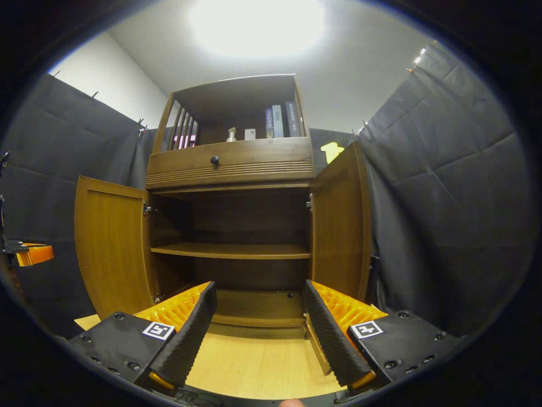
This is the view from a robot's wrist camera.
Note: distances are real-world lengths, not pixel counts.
Tell me the distance between the spot at (405, 280) and the spot at (386, 196). 59.1 cm
Ranking the spot at (164, 306) and the spot at (311, 133) by distance from the camera, which comes out farther? the spot at (311, 133)
Is it the spot at (149, 321) or the spot at (363, 162) that's farther from the camera? the spot at (363, 162)
